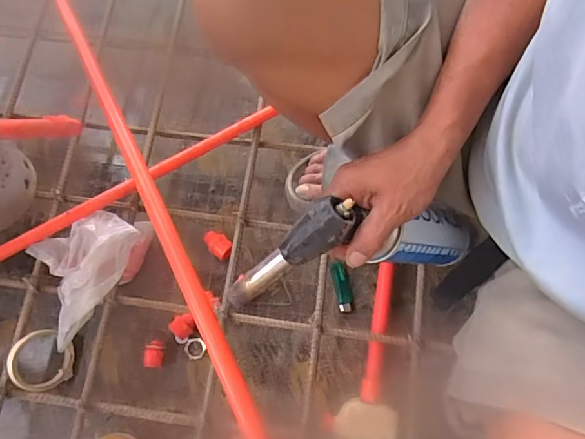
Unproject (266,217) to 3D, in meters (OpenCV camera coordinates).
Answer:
(-0.047, -0.003, 0.829)

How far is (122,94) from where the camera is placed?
957 millimetres

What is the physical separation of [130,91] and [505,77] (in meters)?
0.781

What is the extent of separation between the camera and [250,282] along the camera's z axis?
16.78 inches

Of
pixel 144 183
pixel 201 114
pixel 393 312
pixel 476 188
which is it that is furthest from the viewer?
pixel 201 114

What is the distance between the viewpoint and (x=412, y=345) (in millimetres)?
685

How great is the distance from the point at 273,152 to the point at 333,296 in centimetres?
27.7

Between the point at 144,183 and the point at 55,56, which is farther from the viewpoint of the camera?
the point at 55,56

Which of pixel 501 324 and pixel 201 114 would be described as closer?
pixel 501 324

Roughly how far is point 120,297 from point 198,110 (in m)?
0.368

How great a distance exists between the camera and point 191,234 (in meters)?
0.777

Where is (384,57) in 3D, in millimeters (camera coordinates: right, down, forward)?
(77, -136, 389)

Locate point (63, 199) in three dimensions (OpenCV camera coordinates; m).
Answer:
(-0.381, -0.033, 0.773)

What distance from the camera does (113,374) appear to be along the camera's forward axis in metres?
0.743

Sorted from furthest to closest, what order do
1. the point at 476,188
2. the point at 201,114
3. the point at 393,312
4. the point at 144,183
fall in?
the point at 201,114 → the point at 393,312 → the point at 144,183 → the point at 476,188

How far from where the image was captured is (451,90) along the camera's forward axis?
39.2 cm

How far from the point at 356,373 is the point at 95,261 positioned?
1.414 feet

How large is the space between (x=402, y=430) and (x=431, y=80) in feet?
1.586

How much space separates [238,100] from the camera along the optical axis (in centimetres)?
88.9

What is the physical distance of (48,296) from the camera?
76.8 cm

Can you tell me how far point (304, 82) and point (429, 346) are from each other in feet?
1.496

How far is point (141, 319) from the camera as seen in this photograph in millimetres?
766

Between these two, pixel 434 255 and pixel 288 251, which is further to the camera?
pixel 434 255
